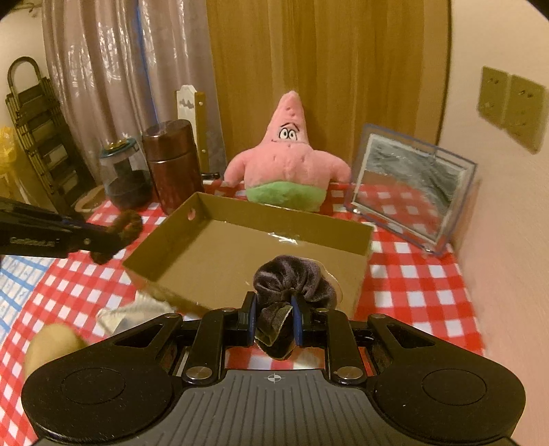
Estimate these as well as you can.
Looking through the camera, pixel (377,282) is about 14.4 inches away.
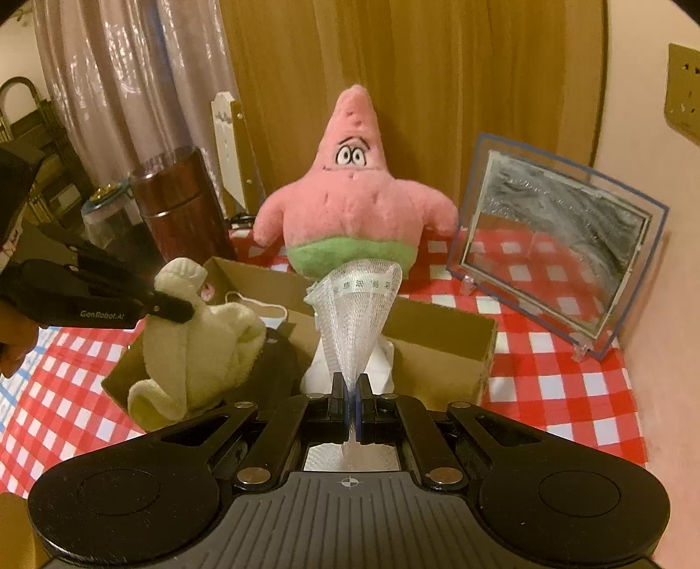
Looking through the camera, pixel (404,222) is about 13.3 inches away.
